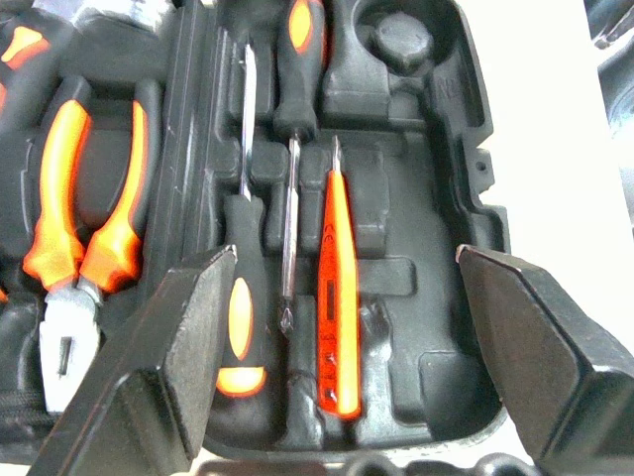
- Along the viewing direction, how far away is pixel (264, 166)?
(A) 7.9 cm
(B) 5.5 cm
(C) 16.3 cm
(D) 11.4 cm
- C
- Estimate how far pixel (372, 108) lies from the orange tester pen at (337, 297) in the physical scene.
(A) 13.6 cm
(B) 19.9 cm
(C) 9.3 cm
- C
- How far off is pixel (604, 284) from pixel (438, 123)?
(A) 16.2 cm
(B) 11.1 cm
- B
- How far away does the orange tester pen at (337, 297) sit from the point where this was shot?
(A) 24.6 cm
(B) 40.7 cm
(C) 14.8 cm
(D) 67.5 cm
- C
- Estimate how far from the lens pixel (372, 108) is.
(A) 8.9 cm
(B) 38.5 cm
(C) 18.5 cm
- C
